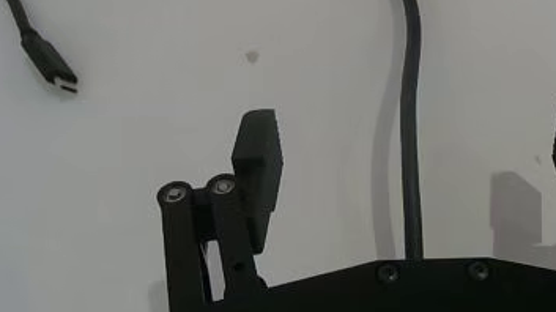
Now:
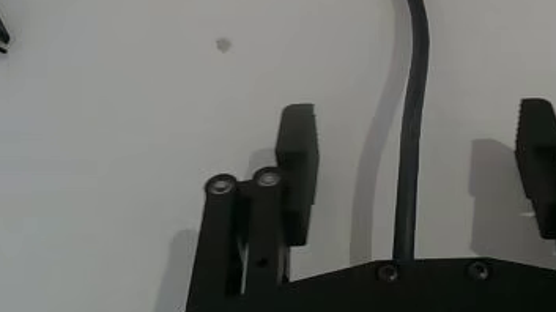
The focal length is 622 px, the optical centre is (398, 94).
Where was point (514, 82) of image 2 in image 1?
[506, 52]
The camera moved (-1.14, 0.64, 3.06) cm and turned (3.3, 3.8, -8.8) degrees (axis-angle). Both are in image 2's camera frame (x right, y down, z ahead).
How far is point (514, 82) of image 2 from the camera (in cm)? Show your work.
Match in image 1: (506, 52)
Lens distortion: small
Corrected for the turn = (506, 52) rotated by (-3.3, -3.8, 8.8) degrees = (466, 102)
Parallax in x = 466 - 514 = -48 px
Pixels from centre = 466 - 398 = 68 px
Depth = (focal length * move right - pixels from centre * move ahead) / parallax = (622 * (-1.14) - 68 * 3.06) / (-48) = (-709.08 - 208.08) / (-48) = -917.16 / (-48) = 19.1 cm
